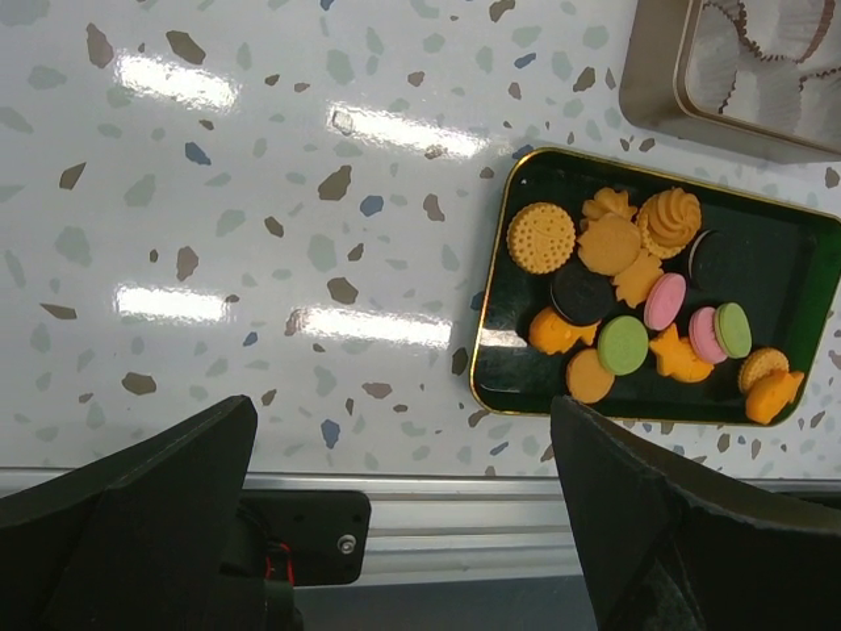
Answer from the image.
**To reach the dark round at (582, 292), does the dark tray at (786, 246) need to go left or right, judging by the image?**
left

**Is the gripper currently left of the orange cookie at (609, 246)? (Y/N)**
Y

